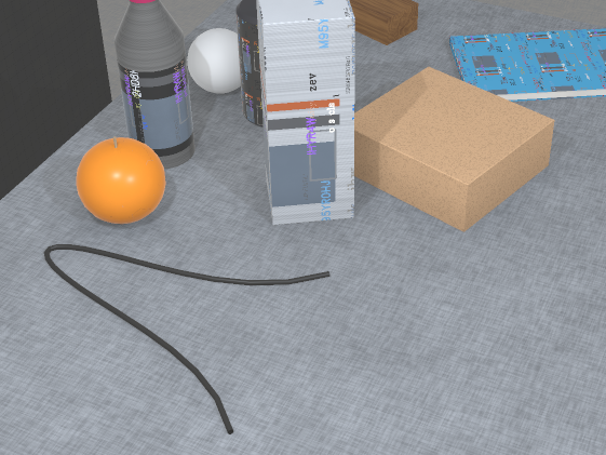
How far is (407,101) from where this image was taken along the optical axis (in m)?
1.07

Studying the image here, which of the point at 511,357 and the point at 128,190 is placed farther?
the point at 128,190

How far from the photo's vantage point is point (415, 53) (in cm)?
123.9

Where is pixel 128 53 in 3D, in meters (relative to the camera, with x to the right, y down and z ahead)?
(-0.155, -0.155, 1.005)

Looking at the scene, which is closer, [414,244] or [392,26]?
[414,244]

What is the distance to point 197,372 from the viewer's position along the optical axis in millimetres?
863

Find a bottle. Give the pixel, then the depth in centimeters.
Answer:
[155,74], 101.4 centimeters

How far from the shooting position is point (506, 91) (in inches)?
45.47

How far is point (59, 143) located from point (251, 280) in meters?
0.76

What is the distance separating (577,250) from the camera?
38.24 inches

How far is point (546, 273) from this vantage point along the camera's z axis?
3.111ft

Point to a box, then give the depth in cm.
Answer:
(308,98), 92.9 cm

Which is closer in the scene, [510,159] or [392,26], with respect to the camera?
[510,159]

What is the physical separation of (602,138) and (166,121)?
1.387ft

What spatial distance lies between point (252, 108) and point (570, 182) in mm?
317

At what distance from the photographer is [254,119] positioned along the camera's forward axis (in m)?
1.13

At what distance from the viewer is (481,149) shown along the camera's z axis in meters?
1.00

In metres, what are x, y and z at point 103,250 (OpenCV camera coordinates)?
(-0.174, 0.020, 0.987)

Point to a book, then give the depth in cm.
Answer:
(547, 64), 119.5 cm

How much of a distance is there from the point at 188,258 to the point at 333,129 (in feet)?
0.55
